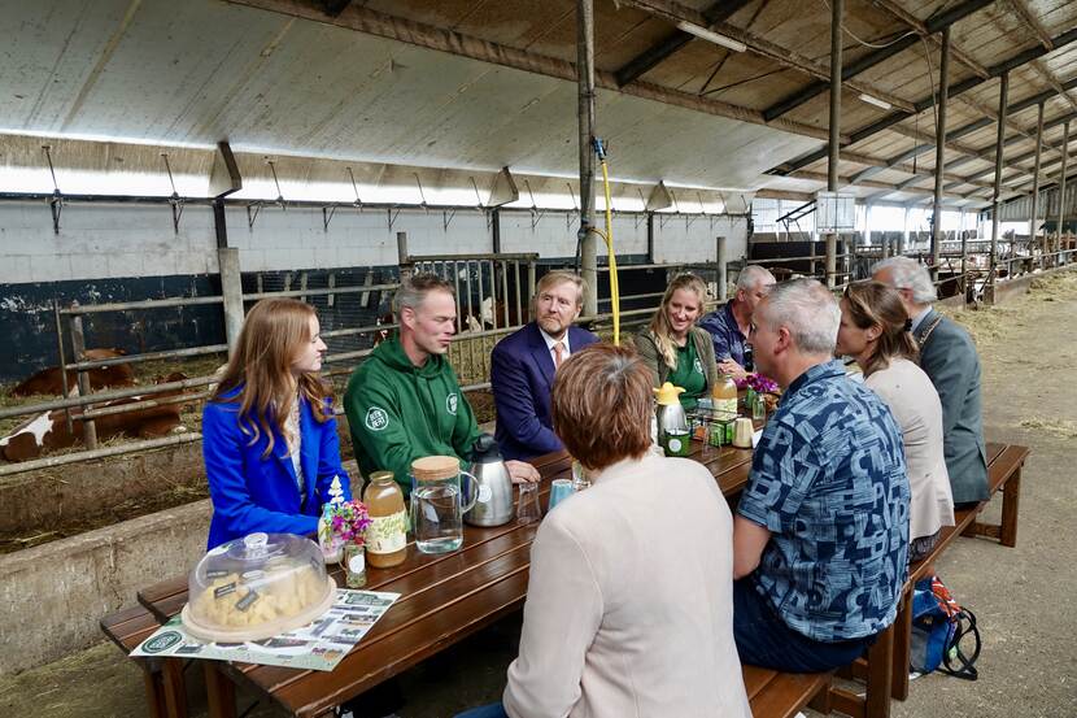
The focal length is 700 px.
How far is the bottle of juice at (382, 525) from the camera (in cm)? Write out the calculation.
Endpoints: (382, 471), (389, 567)
Actual size ≈ 24.3 cm
Apparent size = √((389 - 382)² + (567 - 471)²) = 96 px
Depth = focal length · actual size / apparent size = 700 · 24.3 / 96 = 177.2 cm
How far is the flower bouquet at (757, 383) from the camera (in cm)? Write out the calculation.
Endpoints: (736, 382), (778, 387)
Actual size ≈ 20.6 cm
Apparent size = √((778 - 736)² + (387 - 382)²) = 42 px
Depth = focal length · actual size / apparent size = 700 · 20.6 / 42 = 343.3 cm
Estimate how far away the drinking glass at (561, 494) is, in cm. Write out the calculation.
Endpoints: (548, 508), (575, 487)
Actual size ≈ 10.2 cm
Apparent size = √((575 - 548)² + (508 - 487)²) = 34 px
Depth = focal length · actual size / apparent size = 700 · 10.2 / 34 = 210.0 cm
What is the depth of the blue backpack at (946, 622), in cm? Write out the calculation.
Endpoints: (928, 576), (928, 675)
Actual size ≈ 36.2 cm
Apparent size = 675 - 576 = 99 px
Depth = focal length · actual size / apparent size = 700 · 36.2 / 99 = 256.0 cm
